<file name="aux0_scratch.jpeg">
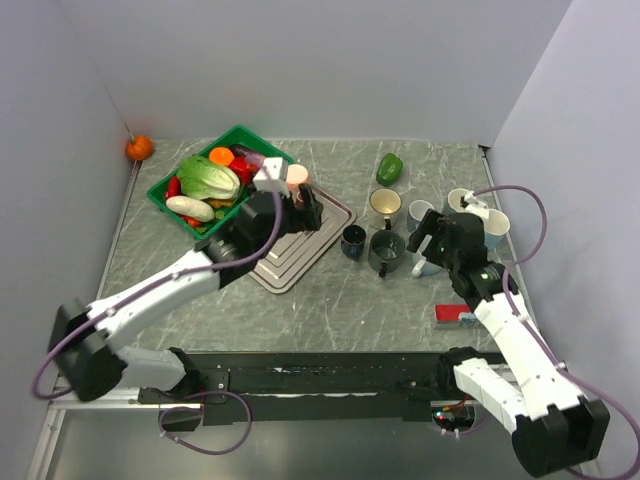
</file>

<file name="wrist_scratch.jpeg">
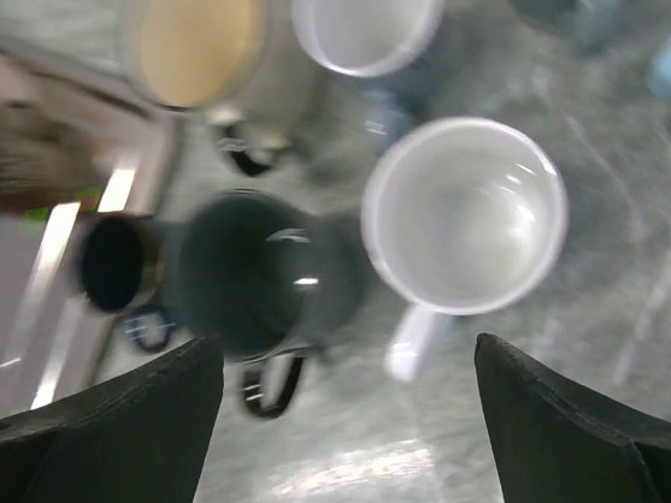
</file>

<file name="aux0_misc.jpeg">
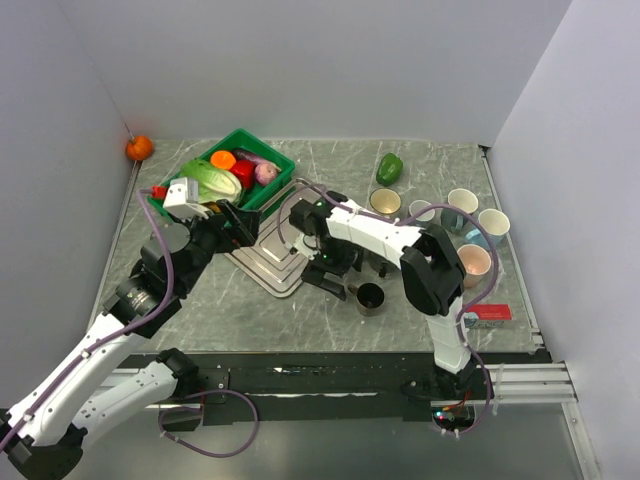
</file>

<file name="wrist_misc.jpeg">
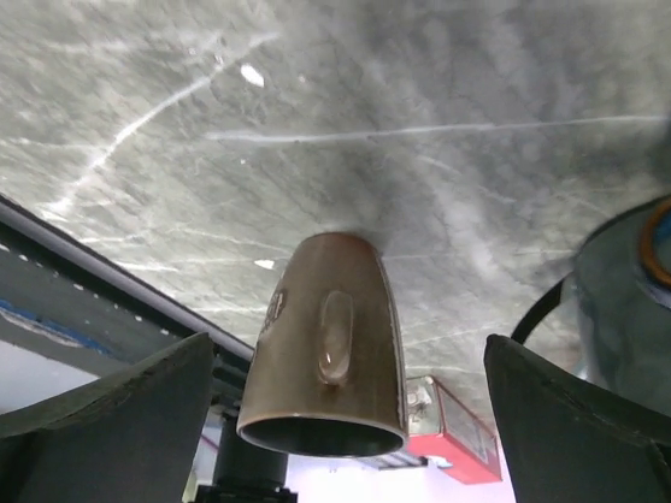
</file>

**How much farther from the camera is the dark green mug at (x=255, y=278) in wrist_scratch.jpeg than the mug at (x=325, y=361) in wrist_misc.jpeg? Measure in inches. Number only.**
6.6

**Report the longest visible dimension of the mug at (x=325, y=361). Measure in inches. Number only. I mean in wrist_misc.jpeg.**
3.9

